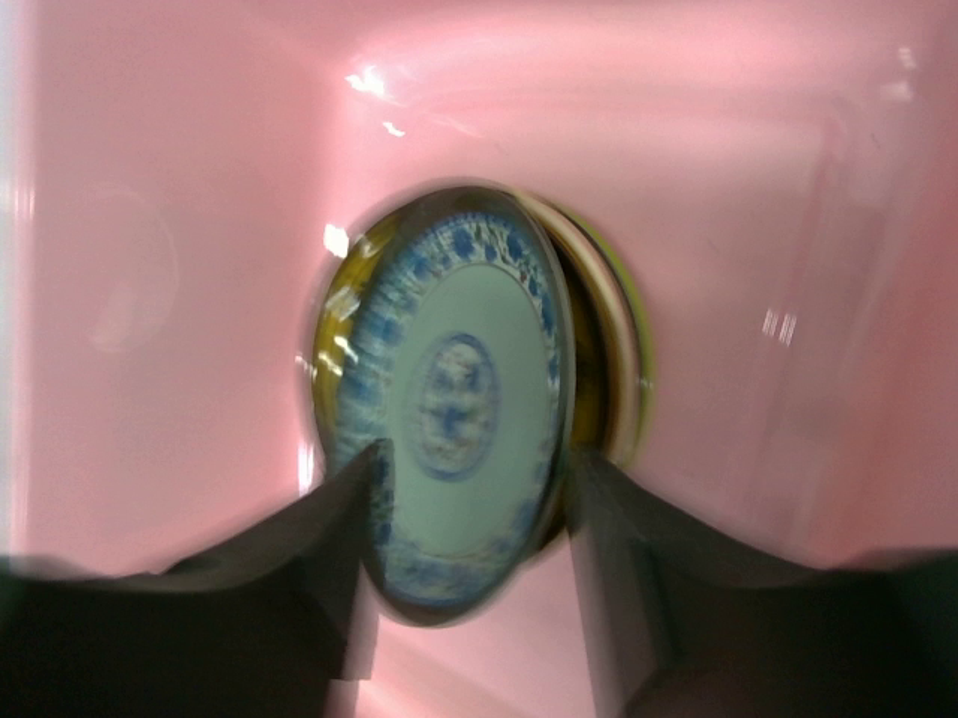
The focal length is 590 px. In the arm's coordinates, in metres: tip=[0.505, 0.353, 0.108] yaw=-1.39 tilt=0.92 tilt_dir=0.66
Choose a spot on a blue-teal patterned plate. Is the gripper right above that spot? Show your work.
Blue-teal patterned plate: pixel (457, 373)
Where the gripper would land: (621, 400)
Gap right in the image ≈ -0.031 m
Gap up in the image ≈ 0.016 m
Image right, in the arm's axes = (cos(yaw), sin(yaw)) = (cos(-1.39), sin(-1.39)) = (0.180, -0.984)
Image up, in the arm's axes = (-sin(yaw), cos(yaw)) = (0.984, 0.180)
Move = gap right × image right + gap up × image up = -0.031 × (0.180, -0.984) + 0.016 × (0.984, 0.180) = (0.010, 0.033) m
New position = tip + move = (0.505, 0.353) + (0.010, 0.033) = (0.515, 0.386) m
Length of the move = √(0.010² + 0.033²) = 0.034 m
Lined up (within 0.02 m)? 0.034 ≥ 0.02, so no
